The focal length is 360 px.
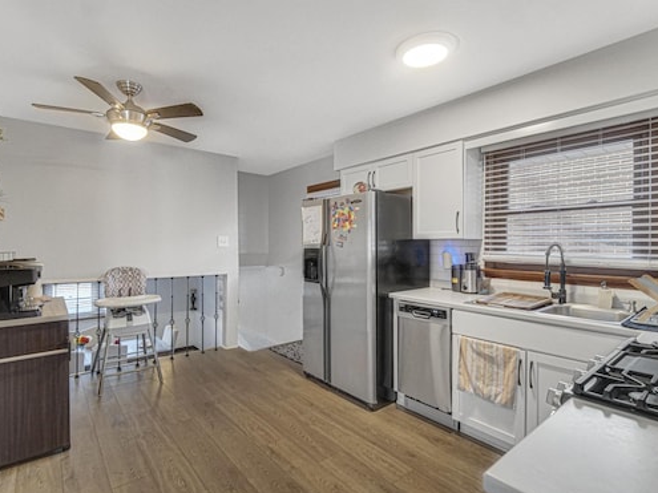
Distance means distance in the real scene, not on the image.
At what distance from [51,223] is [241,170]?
251 cm

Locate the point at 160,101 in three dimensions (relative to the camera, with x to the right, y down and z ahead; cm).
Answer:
(-130, -111, 275)

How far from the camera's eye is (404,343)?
9.25ft

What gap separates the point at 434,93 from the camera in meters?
2.71

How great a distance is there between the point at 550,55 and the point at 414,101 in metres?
0.90

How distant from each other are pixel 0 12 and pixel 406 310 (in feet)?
9.66

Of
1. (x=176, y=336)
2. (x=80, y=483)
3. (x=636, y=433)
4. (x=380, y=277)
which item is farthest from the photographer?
(x=176, y=336)

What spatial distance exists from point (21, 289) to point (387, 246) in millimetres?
2595

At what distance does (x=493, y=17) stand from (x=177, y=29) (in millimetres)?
1600

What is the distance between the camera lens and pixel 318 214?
3297mm

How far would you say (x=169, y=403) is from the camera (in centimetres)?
289

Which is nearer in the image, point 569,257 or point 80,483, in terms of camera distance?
point 80,483

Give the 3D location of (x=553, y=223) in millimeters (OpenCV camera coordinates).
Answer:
(1544, -152, 2600)

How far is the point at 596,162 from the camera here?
2418 mm

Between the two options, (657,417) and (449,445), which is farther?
(449,445)

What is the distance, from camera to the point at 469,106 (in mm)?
2735

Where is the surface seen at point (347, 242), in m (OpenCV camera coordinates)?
(0.15, -0.03, 3.04)

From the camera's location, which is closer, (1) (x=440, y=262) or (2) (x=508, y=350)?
(2) (x=508, y=350)

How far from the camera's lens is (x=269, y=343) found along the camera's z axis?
17.2 ft

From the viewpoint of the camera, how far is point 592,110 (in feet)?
7.37

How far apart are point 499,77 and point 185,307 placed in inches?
163

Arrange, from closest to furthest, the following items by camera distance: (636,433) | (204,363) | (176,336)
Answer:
1. (636,433)
2. (204,363)
3. (176,336)

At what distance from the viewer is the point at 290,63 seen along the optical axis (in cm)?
224
